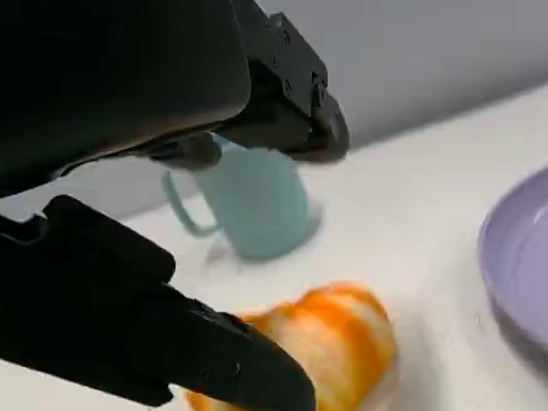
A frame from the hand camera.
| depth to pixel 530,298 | 20.1 cm |
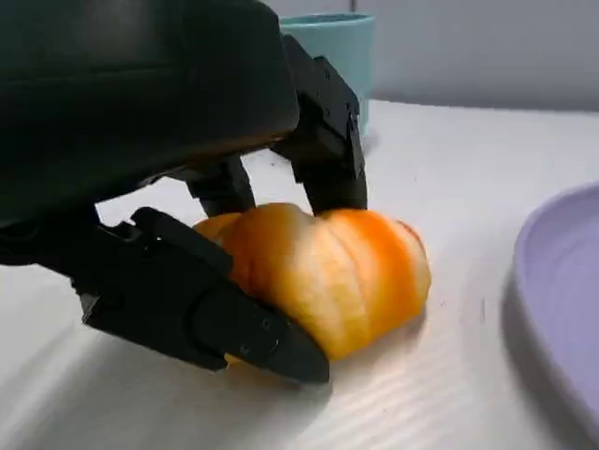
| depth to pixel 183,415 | 12.5 cm |
